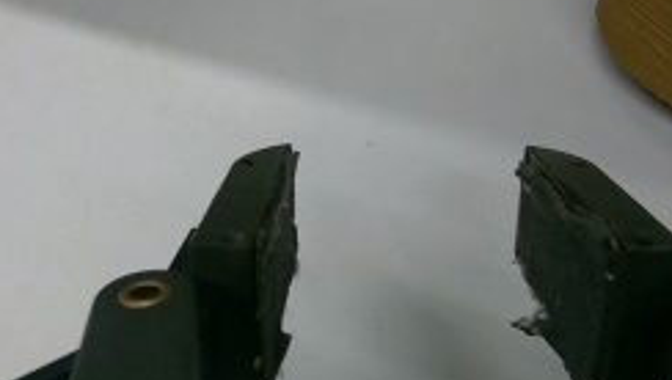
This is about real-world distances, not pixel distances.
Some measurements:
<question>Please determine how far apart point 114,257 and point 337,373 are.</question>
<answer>61 millimeters</answer>
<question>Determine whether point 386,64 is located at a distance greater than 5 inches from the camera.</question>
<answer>yes</answer>
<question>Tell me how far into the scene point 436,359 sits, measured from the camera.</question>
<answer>125 millimeters</answer>
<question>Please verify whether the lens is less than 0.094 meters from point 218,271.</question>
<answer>yes</answer>
